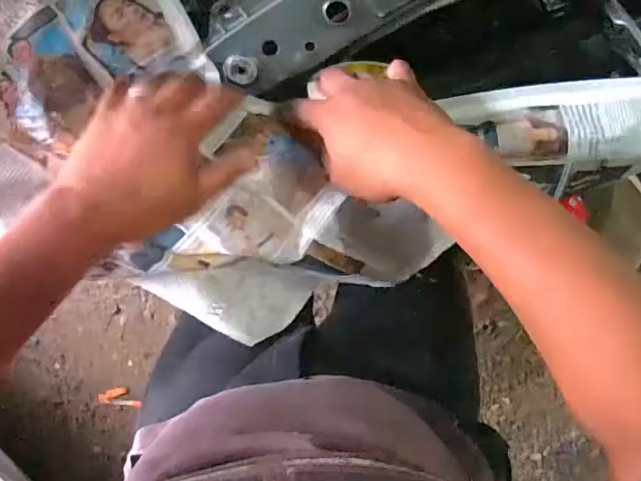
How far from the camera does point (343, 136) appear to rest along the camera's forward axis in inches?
15.65

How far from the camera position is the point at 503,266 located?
0.331 m

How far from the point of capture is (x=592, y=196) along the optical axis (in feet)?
3.237

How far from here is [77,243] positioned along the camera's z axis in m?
0.330

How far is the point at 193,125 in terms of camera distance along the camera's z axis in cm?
39.7

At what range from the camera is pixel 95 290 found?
1.566 meters

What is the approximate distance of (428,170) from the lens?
13.93 inches

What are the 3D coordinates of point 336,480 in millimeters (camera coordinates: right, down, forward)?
(10, 123, 260)

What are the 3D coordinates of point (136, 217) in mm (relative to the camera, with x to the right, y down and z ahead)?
(-125, -17, 357)

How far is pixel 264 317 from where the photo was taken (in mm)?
609

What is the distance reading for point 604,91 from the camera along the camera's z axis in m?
0.447

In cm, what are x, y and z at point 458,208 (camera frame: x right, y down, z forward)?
(8.9, -2.2, 34.2)
